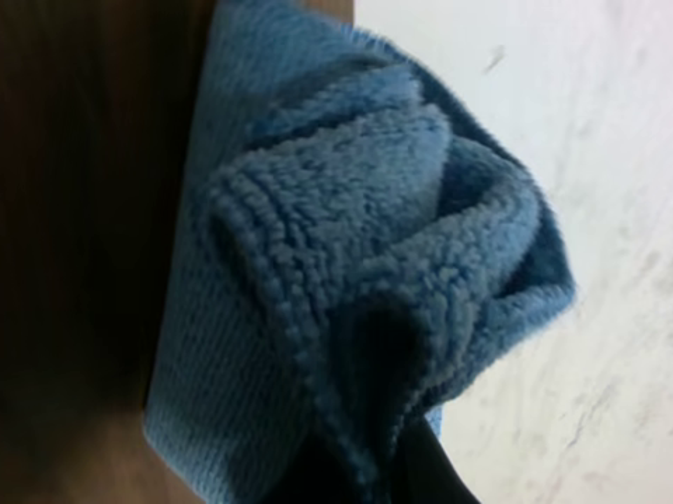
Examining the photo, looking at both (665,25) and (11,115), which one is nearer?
(11,115)

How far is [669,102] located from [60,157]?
0.198m

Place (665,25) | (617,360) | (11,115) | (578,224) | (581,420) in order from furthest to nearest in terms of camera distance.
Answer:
(581,420) > (617,360) > (578,224) > (665,25) > (11,115)

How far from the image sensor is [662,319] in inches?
8.45

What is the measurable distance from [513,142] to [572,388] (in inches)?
6.26

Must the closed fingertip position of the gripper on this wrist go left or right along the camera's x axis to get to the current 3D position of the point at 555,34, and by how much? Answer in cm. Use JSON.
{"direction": "right", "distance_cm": 7.8}

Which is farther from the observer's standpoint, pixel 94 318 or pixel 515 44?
pixel 515 44

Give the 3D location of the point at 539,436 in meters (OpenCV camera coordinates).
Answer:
(0.136, 0.124, 0.296)

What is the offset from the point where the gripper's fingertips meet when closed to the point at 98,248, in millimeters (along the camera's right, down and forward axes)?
(-56, -35, 5)

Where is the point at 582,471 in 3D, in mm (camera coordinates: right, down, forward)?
(168, 150, 298)

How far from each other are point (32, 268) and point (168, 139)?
3.9cm

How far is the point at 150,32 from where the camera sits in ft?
0.315

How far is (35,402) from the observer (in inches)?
3.87

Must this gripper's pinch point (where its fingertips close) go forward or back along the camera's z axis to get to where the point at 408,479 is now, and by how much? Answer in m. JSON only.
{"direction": "back", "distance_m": 0.036}

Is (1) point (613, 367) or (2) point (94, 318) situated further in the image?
(1) point (613, 367)

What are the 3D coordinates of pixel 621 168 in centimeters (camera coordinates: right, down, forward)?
(12.1, -3.5, 18.4)

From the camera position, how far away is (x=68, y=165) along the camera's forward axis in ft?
0.294

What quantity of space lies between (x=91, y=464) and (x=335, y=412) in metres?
0.083

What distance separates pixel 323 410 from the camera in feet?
0.225

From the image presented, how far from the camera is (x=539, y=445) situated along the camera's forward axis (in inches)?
11.86

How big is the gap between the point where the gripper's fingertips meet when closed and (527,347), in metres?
0.197

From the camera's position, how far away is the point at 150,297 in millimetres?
117

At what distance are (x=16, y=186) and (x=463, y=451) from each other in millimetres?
340

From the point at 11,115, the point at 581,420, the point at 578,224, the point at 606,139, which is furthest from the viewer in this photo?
the point at 581,420

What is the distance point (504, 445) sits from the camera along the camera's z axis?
1.039ft

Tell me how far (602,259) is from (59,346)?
21.7 centimetres

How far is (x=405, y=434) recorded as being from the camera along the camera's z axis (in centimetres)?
7.1
